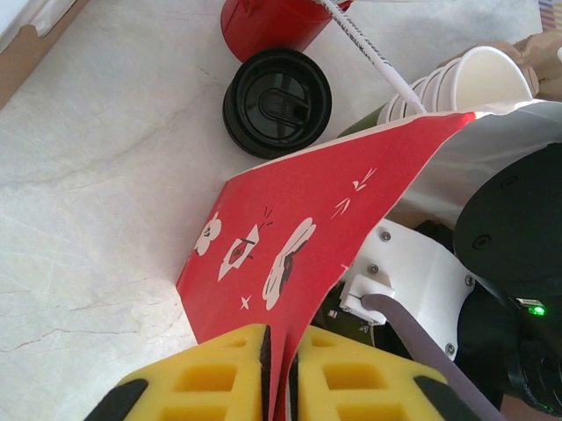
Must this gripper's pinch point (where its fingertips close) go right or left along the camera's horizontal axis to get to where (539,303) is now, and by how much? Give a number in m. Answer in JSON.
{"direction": "right", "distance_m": 0.077}

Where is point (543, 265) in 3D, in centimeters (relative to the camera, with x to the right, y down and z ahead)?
(7.3, 1.5, 9.3)

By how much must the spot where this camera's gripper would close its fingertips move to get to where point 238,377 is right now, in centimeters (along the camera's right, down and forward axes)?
(-0.8, -0.4, -2.9)

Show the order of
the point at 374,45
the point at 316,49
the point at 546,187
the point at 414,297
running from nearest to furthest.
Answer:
the point at 546,187 → the point at 414,297 → the point at 316,49 → the point at 374,45

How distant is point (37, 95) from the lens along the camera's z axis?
274 mm

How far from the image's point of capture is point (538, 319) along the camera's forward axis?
10.7 centimetres

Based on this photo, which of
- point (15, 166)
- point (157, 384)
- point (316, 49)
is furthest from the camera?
point (316, 49)

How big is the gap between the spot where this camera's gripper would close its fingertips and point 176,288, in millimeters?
229

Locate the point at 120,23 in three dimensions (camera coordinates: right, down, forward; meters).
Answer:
(-0.138, -0.168, 0.303)

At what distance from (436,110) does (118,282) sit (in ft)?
0.92

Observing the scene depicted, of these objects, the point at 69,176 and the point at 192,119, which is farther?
the point at 192,119

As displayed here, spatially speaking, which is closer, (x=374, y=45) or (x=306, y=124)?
(x=306, y=124)

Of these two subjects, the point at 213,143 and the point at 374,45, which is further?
the point at 374,45

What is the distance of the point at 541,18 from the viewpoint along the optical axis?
1.908 feet

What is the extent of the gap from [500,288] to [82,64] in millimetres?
332

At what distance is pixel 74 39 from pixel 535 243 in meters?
0.35

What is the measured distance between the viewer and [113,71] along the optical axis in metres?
0.30

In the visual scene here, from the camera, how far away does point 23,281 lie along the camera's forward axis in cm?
26.1

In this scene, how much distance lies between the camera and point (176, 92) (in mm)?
319

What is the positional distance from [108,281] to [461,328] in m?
0.26

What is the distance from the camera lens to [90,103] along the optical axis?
11.37 inches

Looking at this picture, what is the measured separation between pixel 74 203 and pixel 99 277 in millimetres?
64

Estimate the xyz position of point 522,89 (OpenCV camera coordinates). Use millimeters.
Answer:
(183, -91, 253)

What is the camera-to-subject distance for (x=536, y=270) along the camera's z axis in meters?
0.09

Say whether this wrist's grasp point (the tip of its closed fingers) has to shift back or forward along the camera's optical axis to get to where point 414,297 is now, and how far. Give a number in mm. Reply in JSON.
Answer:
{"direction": "forward", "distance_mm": 84}

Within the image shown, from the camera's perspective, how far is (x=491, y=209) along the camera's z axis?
12.0 centimetres
